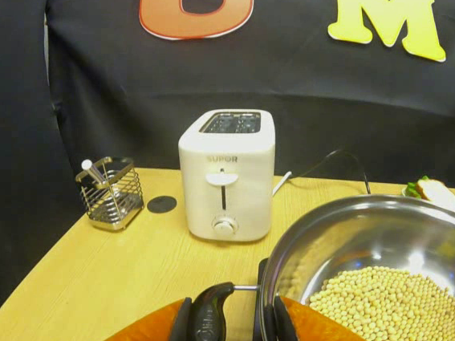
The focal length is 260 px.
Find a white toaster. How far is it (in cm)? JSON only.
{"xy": [226, 145], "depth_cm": 26.6}
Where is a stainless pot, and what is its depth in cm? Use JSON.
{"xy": [372, 229], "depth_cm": 24.0}
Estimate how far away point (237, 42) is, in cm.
46.3
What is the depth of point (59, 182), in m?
0.533
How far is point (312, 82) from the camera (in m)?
0.503
